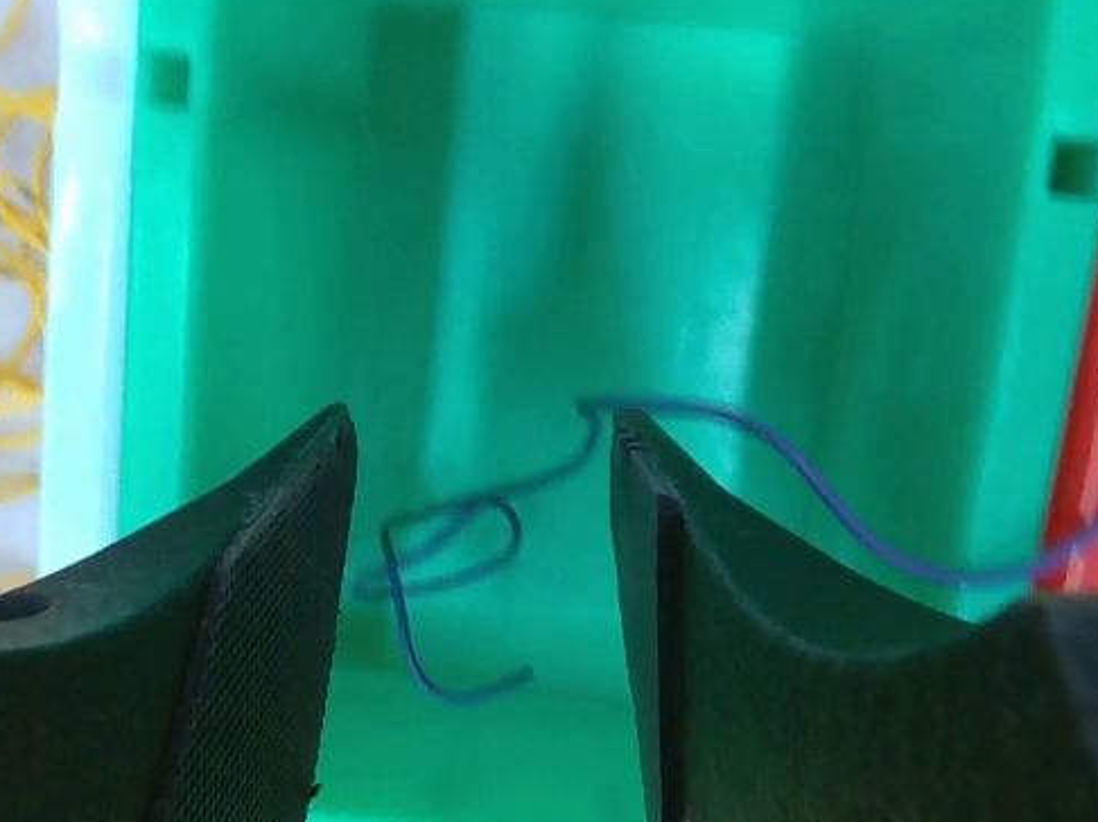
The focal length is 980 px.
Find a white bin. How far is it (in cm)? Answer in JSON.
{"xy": [96, 44], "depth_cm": 12.2}
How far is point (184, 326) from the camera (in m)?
0.126
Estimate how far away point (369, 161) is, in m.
0.196
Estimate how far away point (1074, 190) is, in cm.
11.6
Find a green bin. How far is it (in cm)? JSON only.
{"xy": [638, 44], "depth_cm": 19.0}
